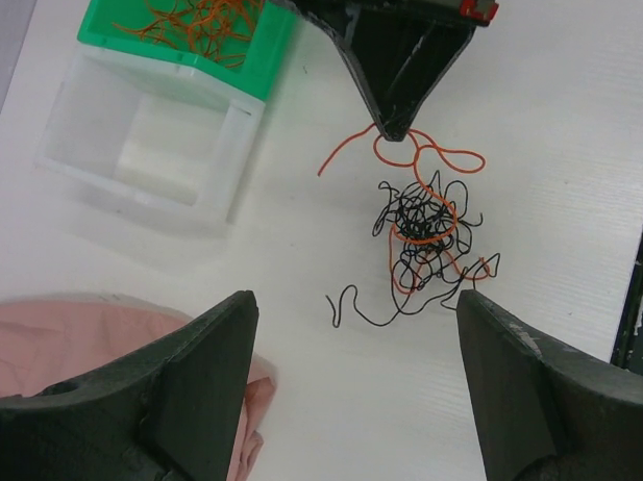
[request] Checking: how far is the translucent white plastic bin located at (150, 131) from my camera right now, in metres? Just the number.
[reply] 0.470
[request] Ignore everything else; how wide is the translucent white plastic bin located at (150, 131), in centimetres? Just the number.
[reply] 11.9
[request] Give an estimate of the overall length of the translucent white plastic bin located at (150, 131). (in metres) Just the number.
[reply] 0.185
